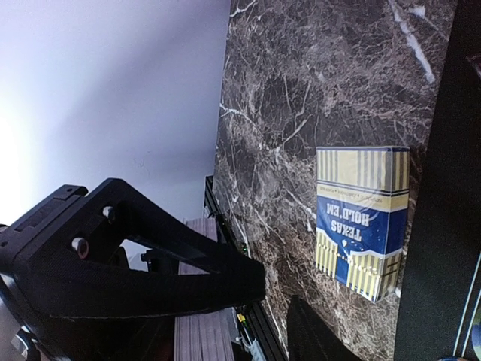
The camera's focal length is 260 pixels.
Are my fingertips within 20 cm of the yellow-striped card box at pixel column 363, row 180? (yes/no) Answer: yes
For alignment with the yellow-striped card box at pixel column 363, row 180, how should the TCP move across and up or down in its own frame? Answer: 7.3 cm right, 3.0 cm up
